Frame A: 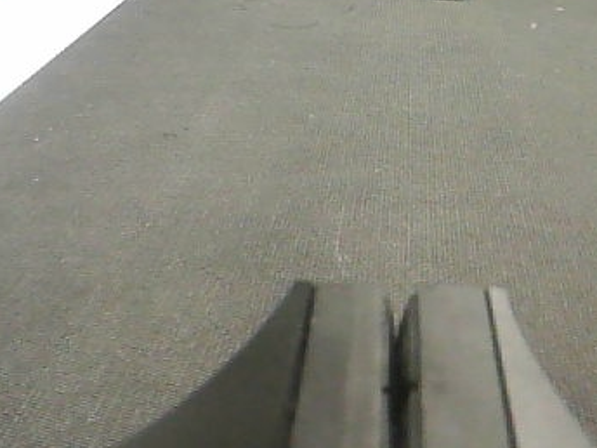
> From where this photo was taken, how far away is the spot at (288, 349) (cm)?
roughly 9.4 cm
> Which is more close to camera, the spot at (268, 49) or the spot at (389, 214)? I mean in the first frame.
the spot at (389, 214)
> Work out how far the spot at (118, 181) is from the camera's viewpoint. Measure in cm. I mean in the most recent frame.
roughly 47.2 cm
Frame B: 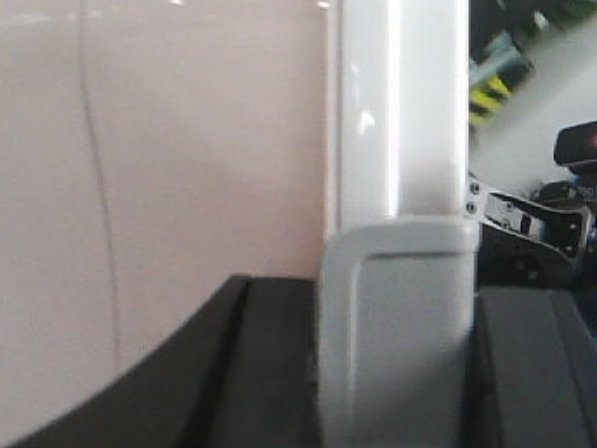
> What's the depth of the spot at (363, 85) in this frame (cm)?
roughly 9.9 cm
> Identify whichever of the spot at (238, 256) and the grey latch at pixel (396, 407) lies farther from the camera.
the spot at (238, 256)
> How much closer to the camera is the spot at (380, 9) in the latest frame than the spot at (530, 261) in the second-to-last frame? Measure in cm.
28.7 cm
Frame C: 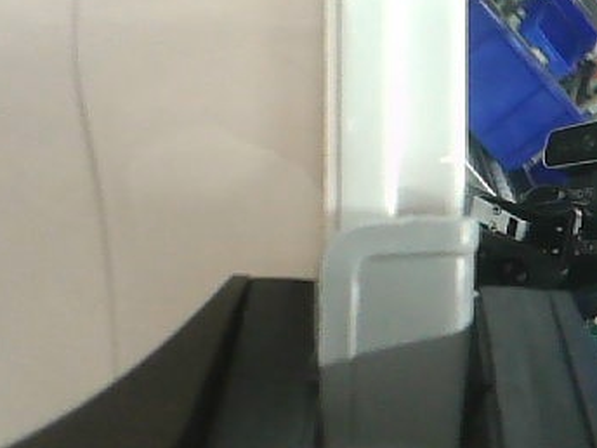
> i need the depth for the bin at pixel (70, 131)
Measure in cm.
roughly 13.3 cm
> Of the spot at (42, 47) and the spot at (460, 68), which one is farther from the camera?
the spot at (42, 47)
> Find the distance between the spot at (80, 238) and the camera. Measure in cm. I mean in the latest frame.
roughly 13.7 cm
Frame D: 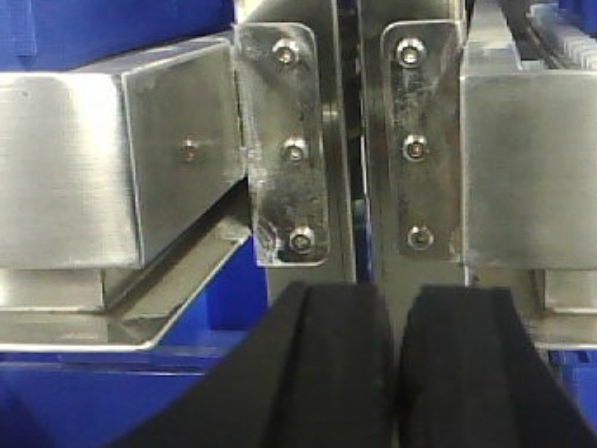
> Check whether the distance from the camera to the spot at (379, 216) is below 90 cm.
yep
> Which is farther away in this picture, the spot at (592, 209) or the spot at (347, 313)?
the spot at (592, 209)
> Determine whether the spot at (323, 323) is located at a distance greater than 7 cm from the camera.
yep
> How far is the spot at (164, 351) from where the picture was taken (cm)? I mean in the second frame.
roughly 9.5 cm
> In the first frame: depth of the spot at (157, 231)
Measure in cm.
roughly 42.2 cm
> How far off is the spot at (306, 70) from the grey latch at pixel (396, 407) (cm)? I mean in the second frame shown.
roughly 5.8 cm
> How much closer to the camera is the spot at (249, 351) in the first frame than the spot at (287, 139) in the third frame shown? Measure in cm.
2.5 cm
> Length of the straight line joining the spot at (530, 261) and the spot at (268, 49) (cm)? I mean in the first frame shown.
roughly 35.8 cm
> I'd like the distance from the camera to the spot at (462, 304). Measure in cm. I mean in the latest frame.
roughly 10.4 cm
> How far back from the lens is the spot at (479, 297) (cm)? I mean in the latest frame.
roughly 10.6 cm
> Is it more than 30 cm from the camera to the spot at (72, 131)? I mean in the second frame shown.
nope
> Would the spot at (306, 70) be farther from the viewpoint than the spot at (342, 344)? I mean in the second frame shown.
yep
